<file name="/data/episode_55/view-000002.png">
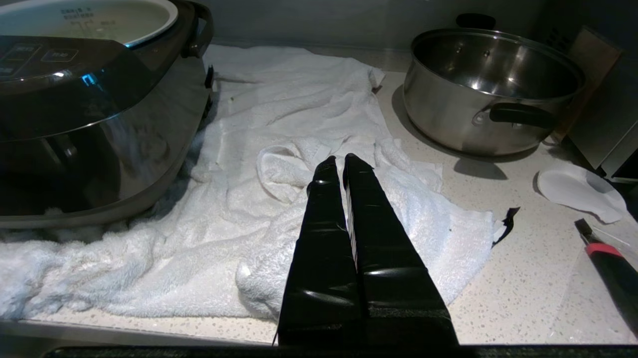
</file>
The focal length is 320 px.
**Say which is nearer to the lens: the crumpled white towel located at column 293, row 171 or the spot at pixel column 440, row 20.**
crumpled white towel located at column 293, row 171

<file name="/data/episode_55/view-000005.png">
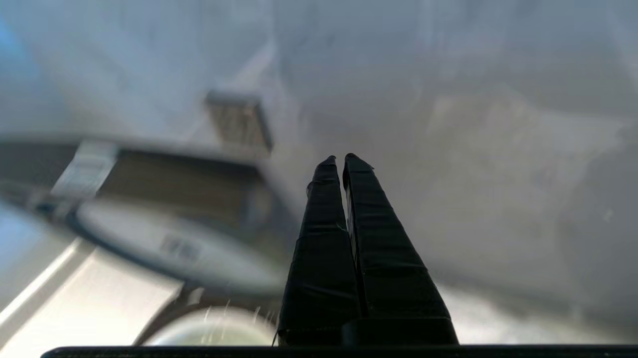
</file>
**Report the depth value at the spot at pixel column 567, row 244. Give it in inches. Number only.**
15.8

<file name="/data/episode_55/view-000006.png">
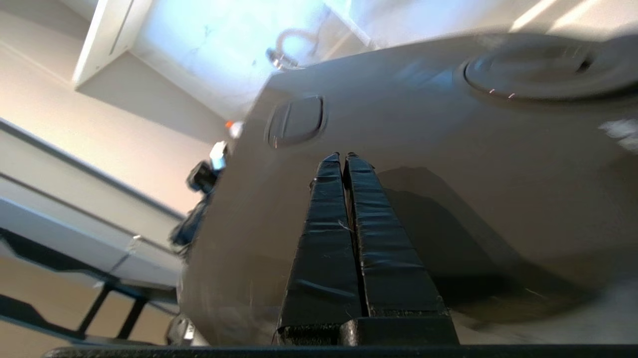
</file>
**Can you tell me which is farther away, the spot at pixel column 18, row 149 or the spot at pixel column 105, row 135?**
spot at pixel column 105, row 135

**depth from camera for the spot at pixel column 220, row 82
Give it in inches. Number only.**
52.0

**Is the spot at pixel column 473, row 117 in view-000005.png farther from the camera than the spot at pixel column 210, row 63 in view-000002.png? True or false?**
false

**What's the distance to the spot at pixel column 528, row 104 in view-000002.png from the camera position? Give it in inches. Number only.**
14.9

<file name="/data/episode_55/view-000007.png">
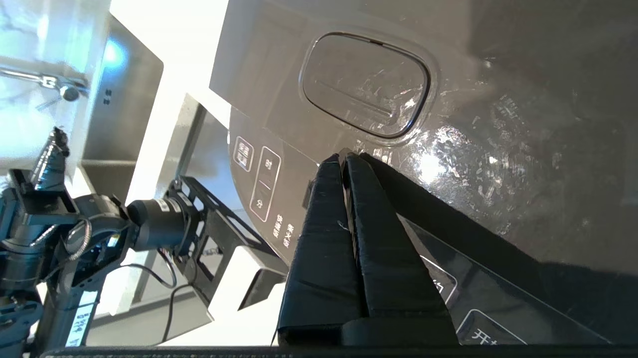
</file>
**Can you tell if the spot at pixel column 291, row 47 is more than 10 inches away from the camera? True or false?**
false

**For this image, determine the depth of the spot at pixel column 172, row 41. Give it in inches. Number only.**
23.0

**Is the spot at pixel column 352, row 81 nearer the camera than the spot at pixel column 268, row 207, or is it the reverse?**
spot at pixel column 352, row 81

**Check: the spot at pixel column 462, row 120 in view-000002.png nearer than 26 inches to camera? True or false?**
true

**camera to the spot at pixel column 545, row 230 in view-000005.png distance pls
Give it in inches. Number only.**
15.8

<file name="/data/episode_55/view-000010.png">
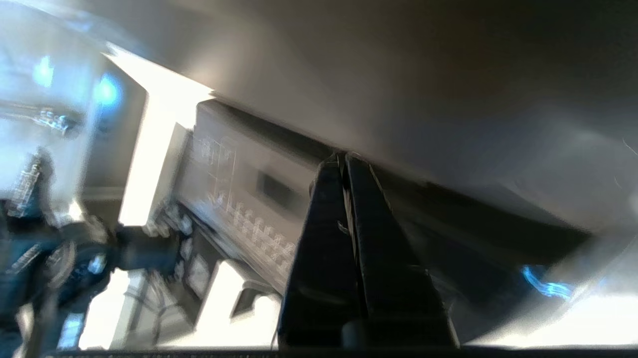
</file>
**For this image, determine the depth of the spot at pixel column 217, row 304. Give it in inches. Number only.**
18.1

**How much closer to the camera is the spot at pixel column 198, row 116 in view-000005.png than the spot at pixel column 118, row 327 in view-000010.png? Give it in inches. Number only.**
10.1

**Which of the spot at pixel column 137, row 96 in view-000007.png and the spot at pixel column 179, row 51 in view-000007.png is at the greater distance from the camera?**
spot at pixel column 137, row 96 in view-000007.png

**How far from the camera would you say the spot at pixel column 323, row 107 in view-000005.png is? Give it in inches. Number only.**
15.9

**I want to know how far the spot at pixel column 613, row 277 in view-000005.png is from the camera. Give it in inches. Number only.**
16.1

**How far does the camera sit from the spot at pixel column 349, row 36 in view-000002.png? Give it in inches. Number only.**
27.0

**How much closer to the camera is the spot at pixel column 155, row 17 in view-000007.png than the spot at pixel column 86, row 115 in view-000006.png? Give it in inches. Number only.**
16.4

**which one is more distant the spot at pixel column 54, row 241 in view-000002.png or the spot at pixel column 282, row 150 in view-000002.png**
spot at pixel column 282, row 150 in view-000002.png

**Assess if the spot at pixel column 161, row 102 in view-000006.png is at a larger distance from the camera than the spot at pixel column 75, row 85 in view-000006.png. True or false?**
true

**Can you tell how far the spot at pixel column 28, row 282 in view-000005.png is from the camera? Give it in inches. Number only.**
23.0

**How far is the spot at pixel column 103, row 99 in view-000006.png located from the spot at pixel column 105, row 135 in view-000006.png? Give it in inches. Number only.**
5.7

